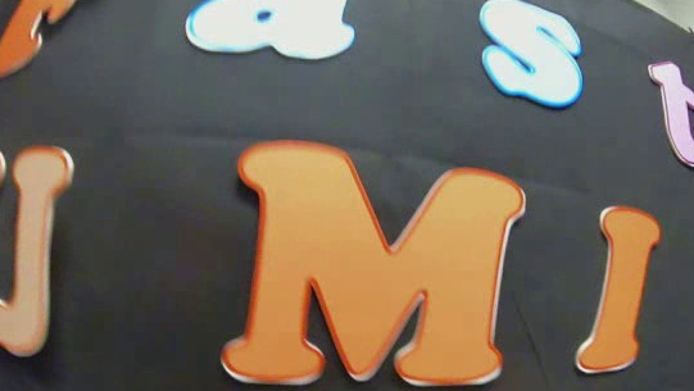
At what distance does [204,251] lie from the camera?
45.9cm

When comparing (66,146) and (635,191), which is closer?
(66,146)

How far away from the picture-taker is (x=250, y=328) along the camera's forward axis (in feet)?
1.475

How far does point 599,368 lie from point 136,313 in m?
0.666

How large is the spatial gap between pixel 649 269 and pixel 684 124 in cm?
34.6

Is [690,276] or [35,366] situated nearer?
[35,366]

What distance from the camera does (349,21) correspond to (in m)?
0.527

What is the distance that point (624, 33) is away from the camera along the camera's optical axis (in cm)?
58.9

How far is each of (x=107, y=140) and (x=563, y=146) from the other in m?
0.600

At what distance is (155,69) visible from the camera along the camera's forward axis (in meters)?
0.472

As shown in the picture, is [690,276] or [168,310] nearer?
[168,310]

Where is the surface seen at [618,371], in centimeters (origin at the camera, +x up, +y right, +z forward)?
(-29.7, 45.1, 50.5)

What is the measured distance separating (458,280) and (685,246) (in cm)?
48.9

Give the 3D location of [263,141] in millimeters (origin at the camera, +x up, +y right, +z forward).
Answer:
(76, -99, 487)

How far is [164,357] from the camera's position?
431 mm

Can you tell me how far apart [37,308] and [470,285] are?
555 millimetres

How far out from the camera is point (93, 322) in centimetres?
41.5

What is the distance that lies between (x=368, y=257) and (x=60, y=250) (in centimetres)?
38.4

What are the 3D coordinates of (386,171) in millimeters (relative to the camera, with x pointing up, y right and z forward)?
(35, 48, 507)

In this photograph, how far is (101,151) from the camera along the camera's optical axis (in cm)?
44.8

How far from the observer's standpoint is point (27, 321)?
38.6cm
